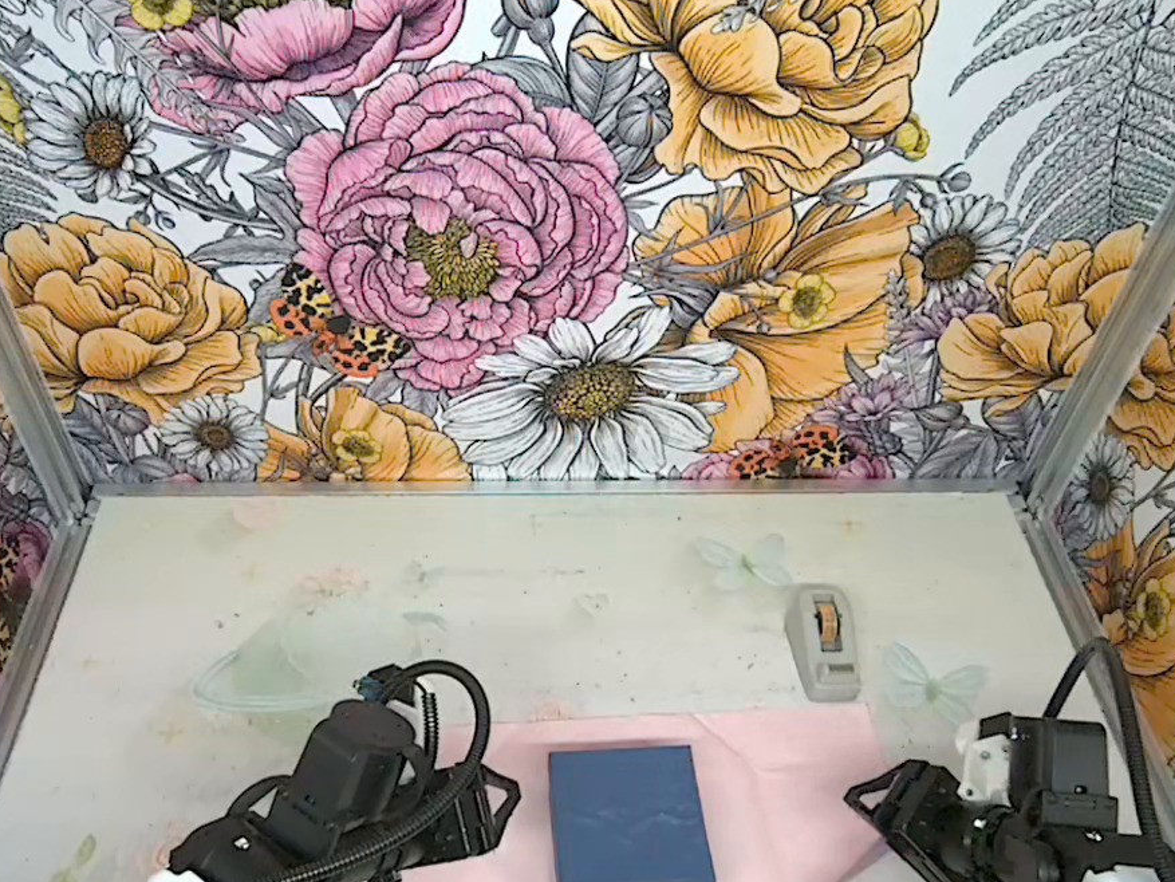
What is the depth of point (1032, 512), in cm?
127.8
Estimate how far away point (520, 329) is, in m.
1.117
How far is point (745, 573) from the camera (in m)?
1.171
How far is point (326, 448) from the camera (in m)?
1.252
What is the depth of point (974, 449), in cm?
126.3
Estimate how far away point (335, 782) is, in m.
0.617
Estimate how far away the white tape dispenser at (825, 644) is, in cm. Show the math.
Edge pixels: (825, 583), (825, 705)
Physical size ≈ 13.2 cm
Size in the image = 705 - 583 = 122 px
Focal length ≈ 1020 px
Depth = focal length · physical size / size in the image = 1020 · 13.2 / 122 = 110.4 cm
